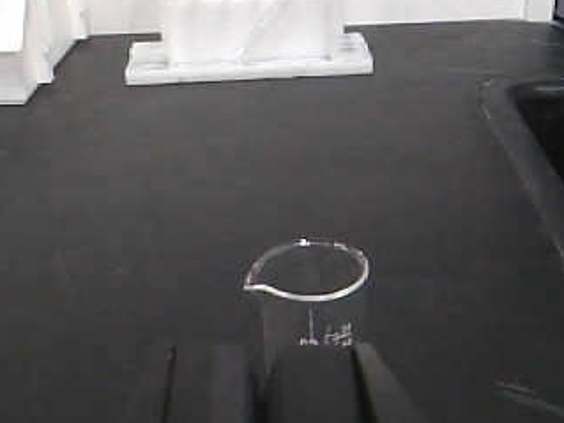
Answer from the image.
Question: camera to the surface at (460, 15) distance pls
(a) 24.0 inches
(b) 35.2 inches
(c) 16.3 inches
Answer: (b)

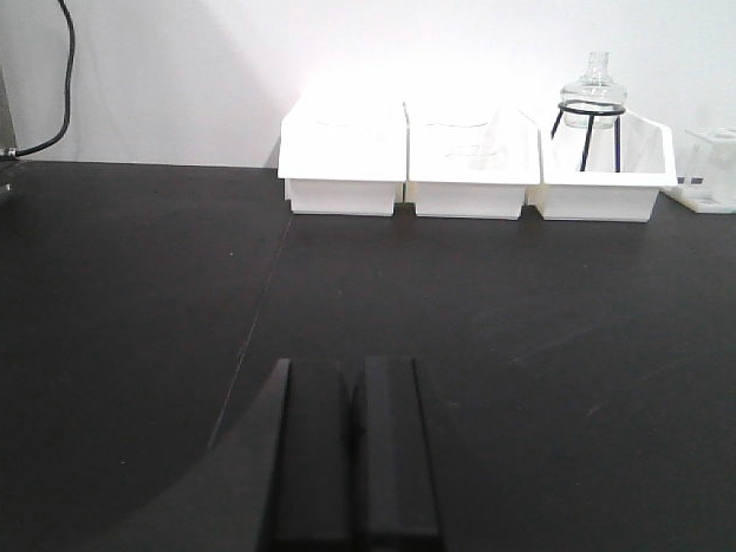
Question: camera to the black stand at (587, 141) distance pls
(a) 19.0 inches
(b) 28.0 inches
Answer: (b)

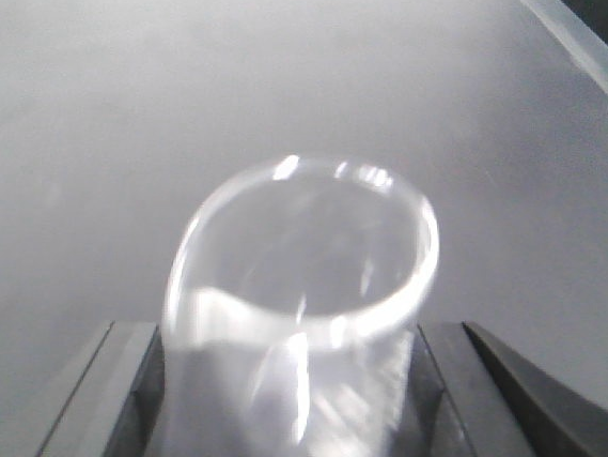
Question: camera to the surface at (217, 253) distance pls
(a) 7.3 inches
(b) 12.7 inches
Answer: (a)

